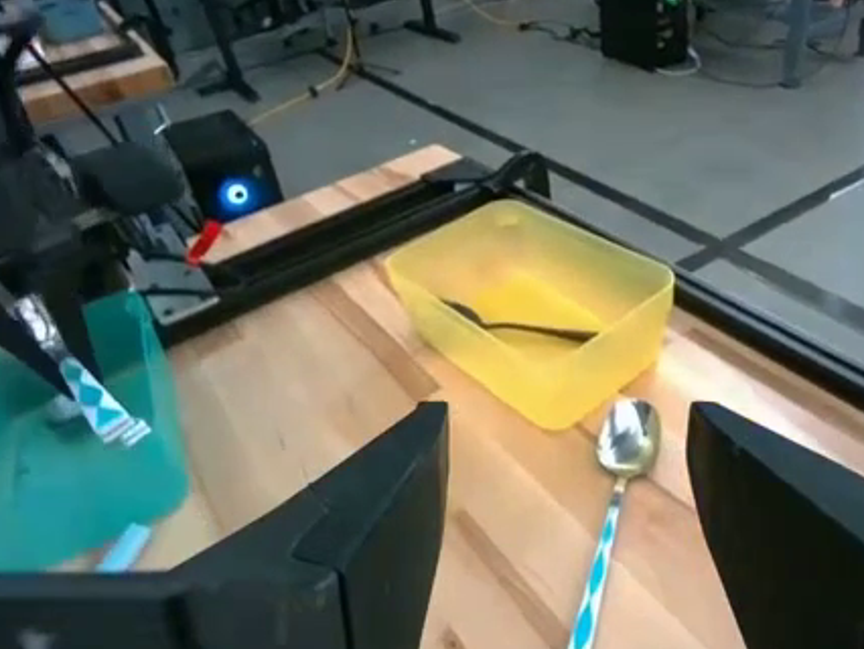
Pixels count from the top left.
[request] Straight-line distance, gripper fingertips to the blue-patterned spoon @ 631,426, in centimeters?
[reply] Roughly 29.4 centimeters.
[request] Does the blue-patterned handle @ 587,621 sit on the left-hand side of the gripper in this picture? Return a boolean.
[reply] False
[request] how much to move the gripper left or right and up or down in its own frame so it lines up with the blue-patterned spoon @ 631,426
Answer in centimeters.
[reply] You'd move 5.5 centimeters to the right and 14.0 centimeters down.
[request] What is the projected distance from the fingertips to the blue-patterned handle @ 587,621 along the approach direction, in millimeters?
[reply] Looks like 149 millimeters.
